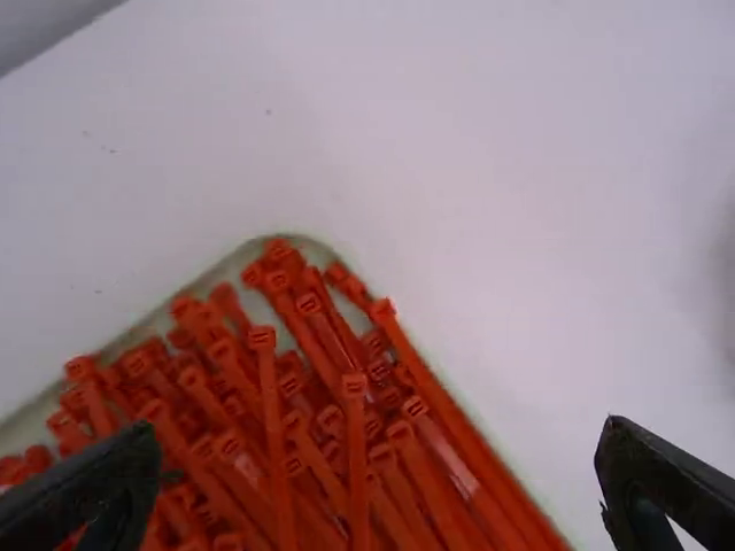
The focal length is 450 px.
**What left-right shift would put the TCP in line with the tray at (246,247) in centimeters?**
Relative to the jaws, the side-to-side position of the tray at (246,247) is 5.4 centimeters to the left.

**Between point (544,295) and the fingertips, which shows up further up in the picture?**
In the picture, point (544,295) appears further up.

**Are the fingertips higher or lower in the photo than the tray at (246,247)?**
The fingertips are lower in the photo.

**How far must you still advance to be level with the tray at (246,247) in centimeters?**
The forward distance from the fingertips along the gripper's axis to the tray at (246,247) is 10.1 centimeters.

